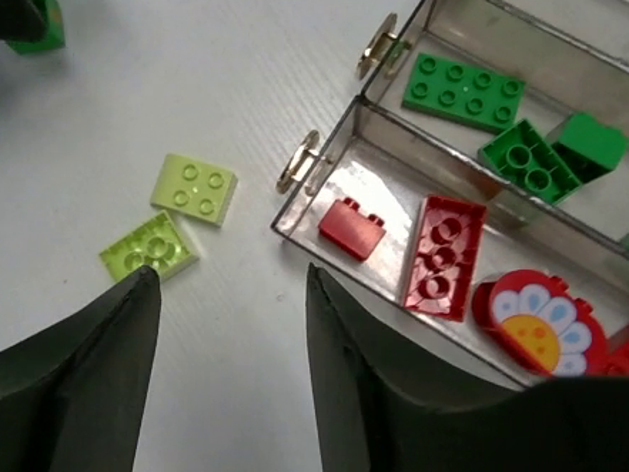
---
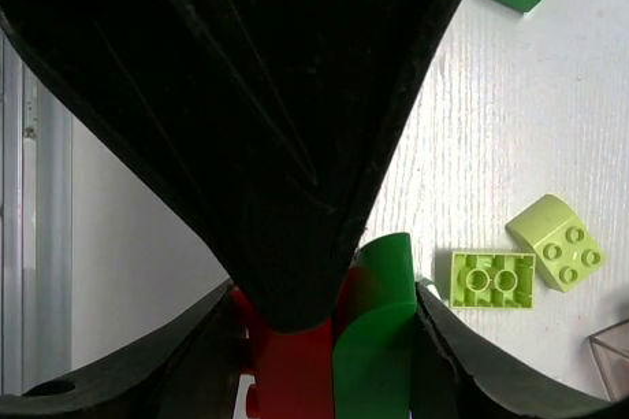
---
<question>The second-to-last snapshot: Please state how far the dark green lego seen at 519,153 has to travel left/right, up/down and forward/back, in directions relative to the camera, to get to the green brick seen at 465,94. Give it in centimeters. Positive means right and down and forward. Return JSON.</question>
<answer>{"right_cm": -2.5, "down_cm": -3.5, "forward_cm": 1.4}</answer>
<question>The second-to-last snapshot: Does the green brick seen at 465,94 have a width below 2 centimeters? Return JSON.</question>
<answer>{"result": false}</answer>
